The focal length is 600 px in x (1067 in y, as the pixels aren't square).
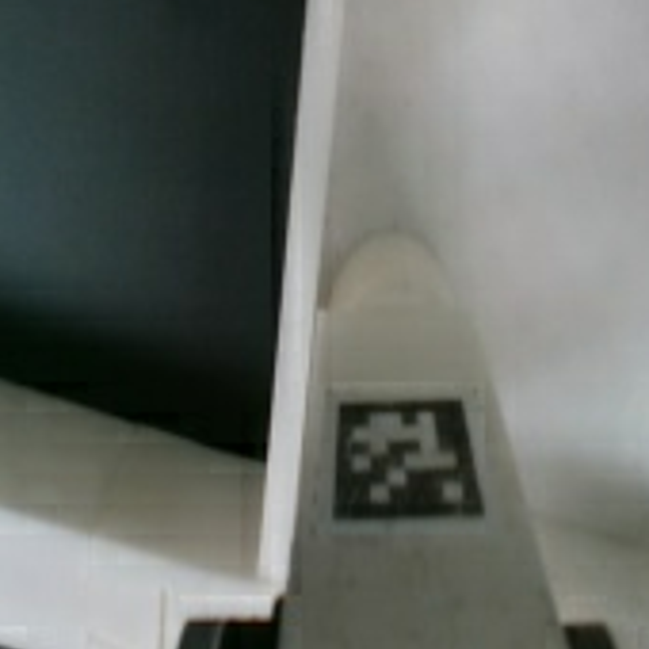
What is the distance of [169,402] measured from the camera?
154 mm

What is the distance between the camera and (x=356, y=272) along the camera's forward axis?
135mm

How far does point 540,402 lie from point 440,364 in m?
0.065

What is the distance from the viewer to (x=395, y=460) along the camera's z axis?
0.266 feet

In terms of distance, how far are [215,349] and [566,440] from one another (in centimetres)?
8.9

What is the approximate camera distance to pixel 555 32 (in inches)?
5.11

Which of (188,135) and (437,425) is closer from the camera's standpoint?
(437,425)

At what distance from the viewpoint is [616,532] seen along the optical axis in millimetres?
154

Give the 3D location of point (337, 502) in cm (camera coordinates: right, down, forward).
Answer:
(0.2, 1.3, 7.7)

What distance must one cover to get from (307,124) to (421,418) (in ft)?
0.132

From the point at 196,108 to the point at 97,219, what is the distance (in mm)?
28

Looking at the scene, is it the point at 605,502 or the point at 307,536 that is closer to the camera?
the point at 307,536

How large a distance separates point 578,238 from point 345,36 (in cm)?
6.1

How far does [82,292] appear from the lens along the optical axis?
0.491 feet

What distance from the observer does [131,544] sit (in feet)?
0.433

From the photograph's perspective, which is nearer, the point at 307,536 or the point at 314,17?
the point at 307,536

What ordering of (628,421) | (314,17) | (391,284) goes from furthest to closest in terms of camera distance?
(628,421), (391,284), (314,17)

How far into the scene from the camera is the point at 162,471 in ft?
0.483

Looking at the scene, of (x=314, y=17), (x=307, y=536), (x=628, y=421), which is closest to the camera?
(x=307, y=536)

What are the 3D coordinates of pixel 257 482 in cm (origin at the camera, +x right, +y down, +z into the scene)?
(-1.7, 2.2, 15.1)

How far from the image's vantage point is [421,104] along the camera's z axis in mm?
134

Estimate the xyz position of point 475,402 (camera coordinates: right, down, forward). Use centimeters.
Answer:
(2.2, 0.7, 8.8)
